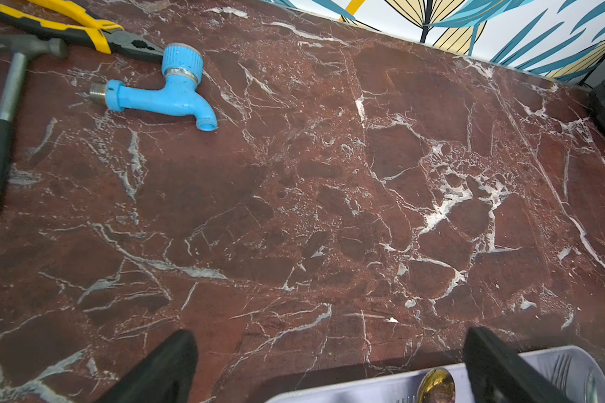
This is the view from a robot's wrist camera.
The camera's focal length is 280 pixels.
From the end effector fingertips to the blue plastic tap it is 278 mm.
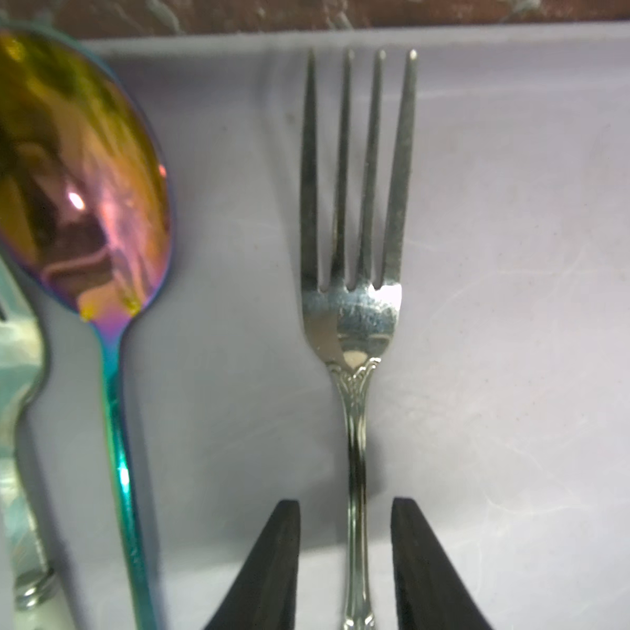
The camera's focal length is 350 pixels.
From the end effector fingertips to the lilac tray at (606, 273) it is 100 mm.
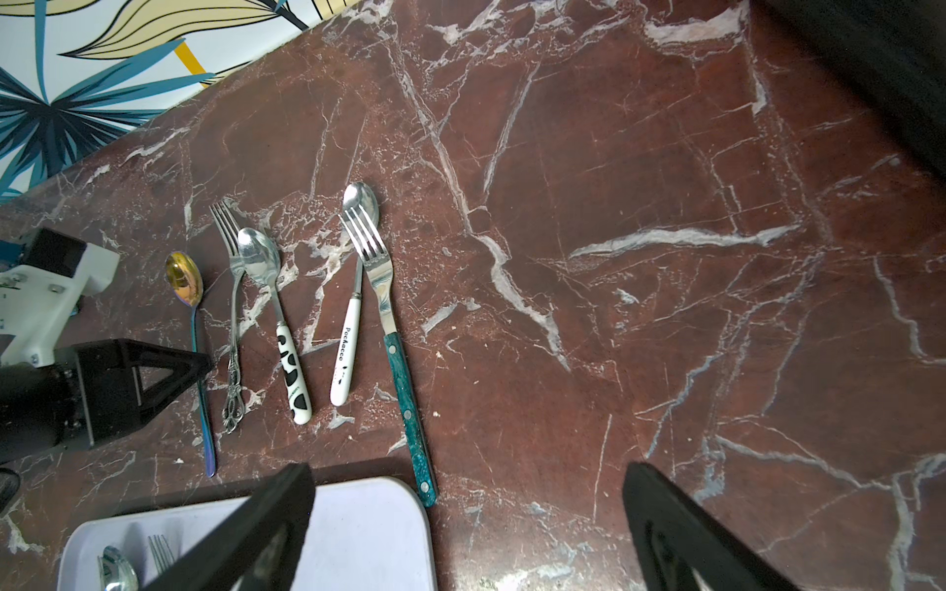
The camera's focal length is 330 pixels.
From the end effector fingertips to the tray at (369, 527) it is 195 mm.
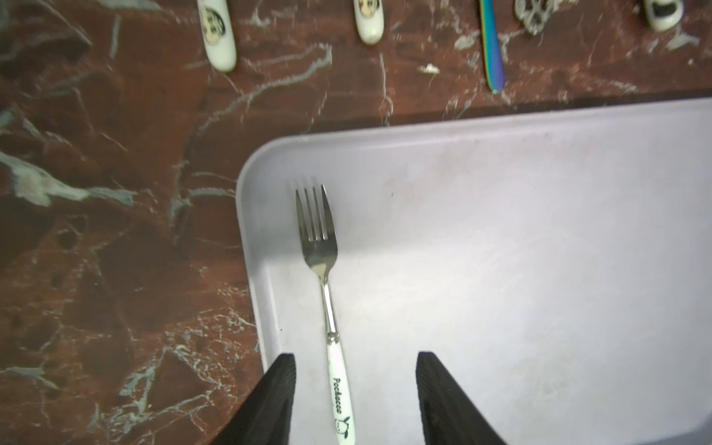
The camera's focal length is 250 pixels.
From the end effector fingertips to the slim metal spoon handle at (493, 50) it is 189 mm.
